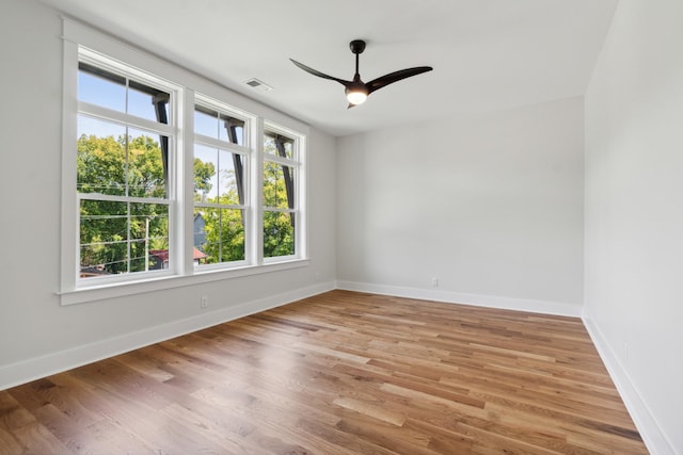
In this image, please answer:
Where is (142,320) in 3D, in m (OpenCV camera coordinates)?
(-1.93, 0.90, 3.06)

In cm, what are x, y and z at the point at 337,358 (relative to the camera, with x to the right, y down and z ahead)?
(-3, 116, 279)

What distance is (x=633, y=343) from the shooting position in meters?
2.02

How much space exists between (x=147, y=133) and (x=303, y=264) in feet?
9.39

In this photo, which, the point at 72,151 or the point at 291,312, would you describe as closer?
the point at 72,151

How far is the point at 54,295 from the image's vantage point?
250 centimetres

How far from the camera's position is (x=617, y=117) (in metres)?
2.41

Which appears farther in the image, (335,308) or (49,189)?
(335,308)

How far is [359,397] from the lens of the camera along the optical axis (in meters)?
2.13

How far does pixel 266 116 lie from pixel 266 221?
1.49m

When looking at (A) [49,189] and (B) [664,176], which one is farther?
(A) [49,189]

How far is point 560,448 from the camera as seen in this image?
164 centimetres

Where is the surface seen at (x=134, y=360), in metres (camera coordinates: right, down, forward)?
(-1.77, 1.15, 2.71)

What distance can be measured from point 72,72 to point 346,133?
3.98 metres

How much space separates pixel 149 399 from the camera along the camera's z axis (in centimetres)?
211

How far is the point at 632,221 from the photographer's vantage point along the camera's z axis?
2.04m

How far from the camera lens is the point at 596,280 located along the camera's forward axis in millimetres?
3287

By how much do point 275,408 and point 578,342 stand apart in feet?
9.99

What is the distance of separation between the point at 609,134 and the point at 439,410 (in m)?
2.62

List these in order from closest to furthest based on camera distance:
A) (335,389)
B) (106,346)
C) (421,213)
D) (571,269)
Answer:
(335,389) < (106,346) < (571,269) < (421,213)

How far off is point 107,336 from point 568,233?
531cm

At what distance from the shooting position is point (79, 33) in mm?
2629

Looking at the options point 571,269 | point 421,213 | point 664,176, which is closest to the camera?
point 664,176
